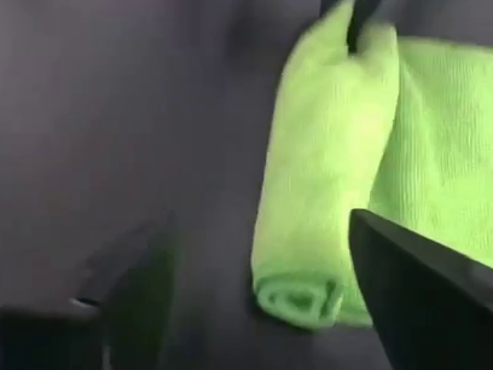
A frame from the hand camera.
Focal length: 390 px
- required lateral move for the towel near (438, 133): right
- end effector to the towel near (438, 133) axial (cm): 9
